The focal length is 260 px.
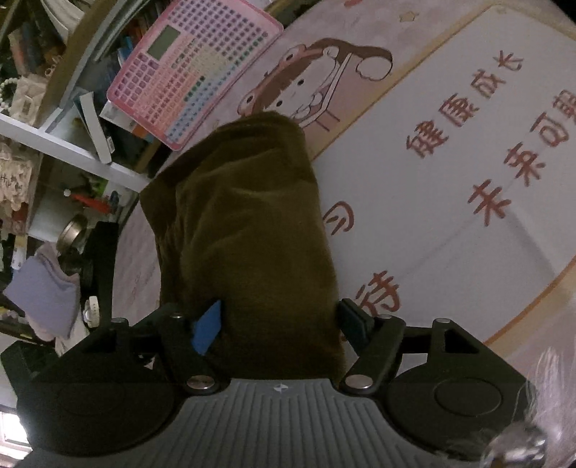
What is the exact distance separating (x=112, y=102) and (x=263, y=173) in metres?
0.474

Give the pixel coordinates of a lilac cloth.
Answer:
[43,291]

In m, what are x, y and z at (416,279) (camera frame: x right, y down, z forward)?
(0.078, 0.022, 0.137)

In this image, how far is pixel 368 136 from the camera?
18.9cm

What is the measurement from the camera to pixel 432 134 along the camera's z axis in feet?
0.497

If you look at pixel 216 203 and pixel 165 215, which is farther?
pixel 165 215

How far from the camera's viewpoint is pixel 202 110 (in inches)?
17.22

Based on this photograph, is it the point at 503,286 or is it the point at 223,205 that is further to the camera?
the point at 223,205

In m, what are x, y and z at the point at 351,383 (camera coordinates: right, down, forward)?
(0.017, 0.033, 0.054)

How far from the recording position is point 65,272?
1.643ft

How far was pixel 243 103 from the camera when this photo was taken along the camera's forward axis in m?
0.358

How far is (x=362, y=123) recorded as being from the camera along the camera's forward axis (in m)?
0.197

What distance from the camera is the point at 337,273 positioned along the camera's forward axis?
0.574 ft

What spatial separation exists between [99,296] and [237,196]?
22.24 inches

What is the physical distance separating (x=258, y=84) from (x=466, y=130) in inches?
12.10

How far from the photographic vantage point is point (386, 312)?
0.144 m

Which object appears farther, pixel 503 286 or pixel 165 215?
pixel 165 215
